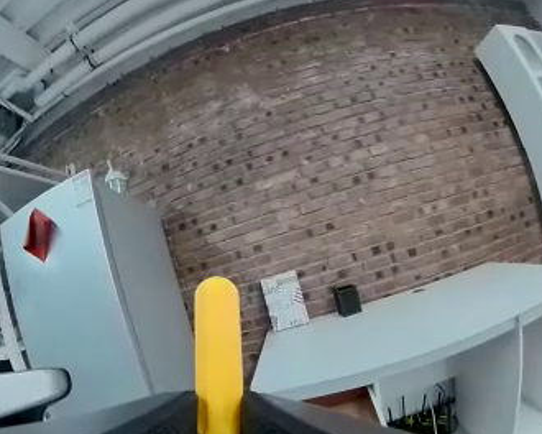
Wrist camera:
Prompt: Find the distance between the handle seen at column 217, row 390 and the camera. (Unit: cm) Round it. Format: JSON
Response: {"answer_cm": 9}

Prompt: Estimate the camera's range to point column 215, row 253. (Unit: cm) Round it. Format: JSON
Response: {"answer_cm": 126}

Prompt: Point column 161, row 235: less than 240cm from camera? Format: JSON
Response: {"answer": true}

Prompt: At what distance from the camera does point column 429, row 216 appear (cm)? Round it. Format: JSON
Response: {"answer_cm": 125}

